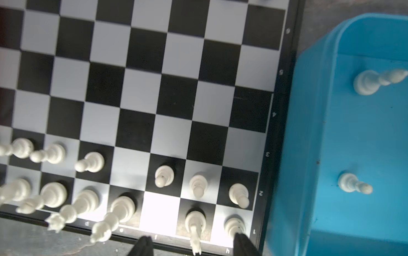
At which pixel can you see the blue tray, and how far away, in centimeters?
(306, 87), 13.9 centimeters

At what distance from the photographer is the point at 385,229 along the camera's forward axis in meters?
0.178

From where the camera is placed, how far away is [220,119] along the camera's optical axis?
0.160 metres

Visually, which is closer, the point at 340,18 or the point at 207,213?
the point at 207,213

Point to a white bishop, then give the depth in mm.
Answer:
(379, 82), 160 mm

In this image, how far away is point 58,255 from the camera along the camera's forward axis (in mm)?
171

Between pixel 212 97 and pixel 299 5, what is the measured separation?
9.8 cm

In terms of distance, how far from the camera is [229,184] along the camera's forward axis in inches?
6.27

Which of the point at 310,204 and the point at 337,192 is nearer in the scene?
the point at 310,204

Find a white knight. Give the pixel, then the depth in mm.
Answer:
(195, 222), 145 mm

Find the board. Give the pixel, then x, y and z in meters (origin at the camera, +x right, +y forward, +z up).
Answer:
(134, 72), at (-0.060, 0.158, 0.044)

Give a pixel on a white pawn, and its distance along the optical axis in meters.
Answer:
(354,183), 0.168 meters

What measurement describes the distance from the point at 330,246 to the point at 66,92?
27.3 cm

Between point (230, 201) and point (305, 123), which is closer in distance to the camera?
point (305, 123)

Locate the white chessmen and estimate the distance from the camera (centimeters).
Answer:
(89, 162), 14.6 centimeters

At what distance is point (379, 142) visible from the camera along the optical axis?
17.8cm

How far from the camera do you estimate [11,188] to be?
0.142 metres

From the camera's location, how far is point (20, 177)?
6.08 inches

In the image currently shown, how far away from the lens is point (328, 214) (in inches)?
6.94

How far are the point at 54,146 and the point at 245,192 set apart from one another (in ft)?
0.539

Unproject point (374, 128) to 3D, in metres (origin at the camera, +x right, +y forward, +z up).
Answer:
(0.153, 0.178, -0.001)

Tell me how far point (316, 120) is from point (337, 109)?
0.239 feet

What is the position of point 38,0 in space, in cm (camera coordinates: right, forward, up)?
(-14.4, 15.7, 10.2)
